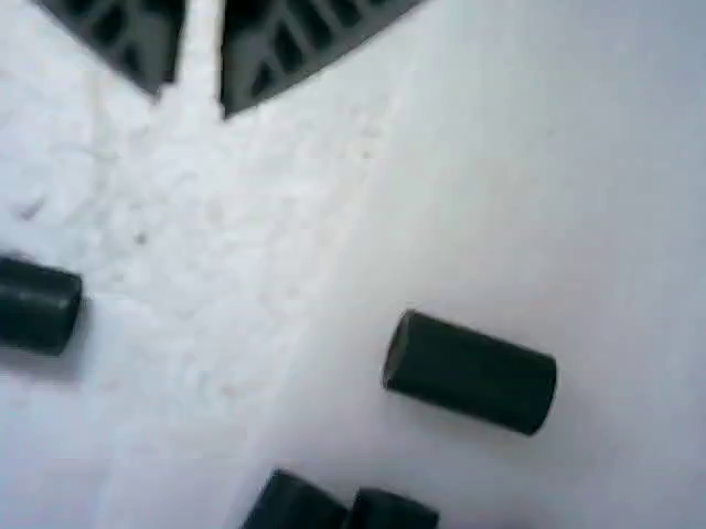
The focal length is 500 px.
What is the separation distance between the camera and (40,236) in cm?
24.8

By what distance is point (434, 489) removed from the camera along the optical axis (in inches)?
10.53

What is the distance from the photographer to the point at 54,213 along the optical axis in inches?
9.74

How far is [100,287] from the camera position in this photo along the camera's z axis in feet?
0.823

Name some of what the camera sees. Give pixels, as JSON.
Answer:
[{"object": "lone sleeve", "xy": [473, 370]}]

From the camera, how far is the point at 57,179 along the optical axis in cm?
24.6

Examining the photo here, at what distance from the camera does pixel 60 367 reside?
25.2 cm

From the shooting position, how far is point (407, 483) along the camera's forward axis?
0.266m

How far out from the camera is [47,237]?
0.813ft
